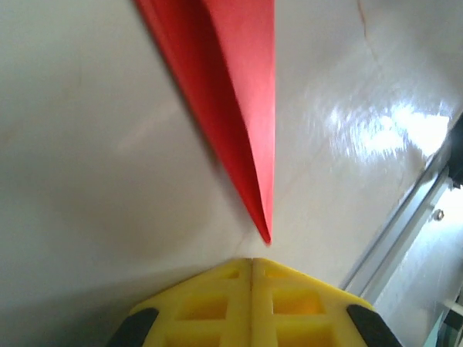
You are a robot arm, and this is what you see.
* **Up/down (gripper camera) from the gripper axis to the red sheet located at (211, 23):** up
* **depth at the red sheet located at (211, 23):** 58 mm
